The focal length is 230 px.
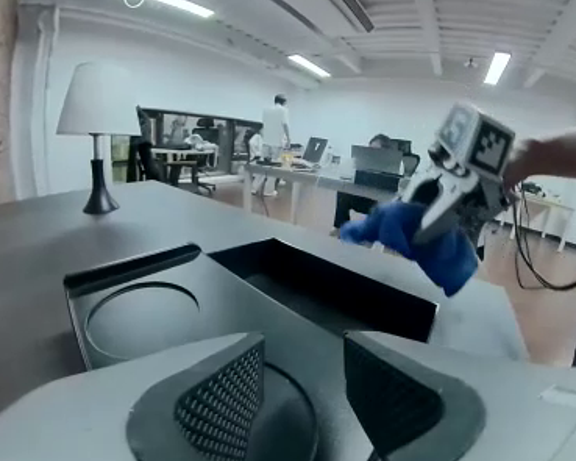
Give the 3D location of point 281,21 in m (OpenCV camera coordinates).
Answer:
(-0.111, -2.875, 2.546)

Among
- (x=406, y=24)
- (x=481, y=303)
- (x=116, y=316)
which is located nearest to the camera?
(x=116, y=316)

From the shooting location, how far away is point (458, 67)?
2.999 meters

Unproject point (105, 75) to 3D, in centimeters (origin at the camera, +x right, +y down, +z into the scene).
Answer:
(-42.6, -34.5, 40.0)

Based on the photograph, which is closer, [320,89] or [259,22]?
[259,22]

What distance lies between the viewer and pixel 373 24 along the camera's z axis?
2.568m

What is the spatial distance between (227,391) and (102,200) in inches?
25.94

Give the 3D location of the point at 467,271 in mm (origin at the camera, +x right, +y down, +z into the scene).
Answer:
(241, 59, 271)

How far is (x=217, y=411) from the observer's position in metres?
0.073

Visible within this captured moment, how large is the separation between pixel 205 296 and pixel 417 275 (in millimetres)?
365

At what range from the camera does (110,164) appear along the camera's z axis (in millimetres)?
2752

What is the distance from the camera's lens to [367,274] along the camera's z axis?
15.28 inches

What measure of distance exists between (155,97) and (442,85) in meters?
4.777

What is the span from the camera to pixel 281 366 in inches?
5.42

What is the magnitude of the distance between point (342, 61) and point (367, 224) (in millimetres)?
4549

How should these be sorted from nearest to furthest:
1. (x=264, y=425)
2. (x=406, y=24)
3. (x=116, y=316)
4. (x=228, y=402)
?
(x=228, y=402)
(x=264, y=425)
(x=116, y=316)
(x=406, y=24)

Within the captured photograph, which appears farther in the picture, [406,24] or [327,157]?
[406,24]

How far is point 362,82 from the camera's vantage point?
12.858ft

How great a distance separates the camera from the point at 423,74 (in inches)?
131.75

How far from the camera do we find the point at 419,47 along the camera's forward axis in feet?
9.483

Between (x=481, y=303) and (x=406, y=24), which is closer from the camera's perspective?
(x=481, y=303)

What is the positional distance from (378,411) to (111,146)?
378.4 cm

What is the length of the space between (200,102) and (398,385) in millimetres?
4302
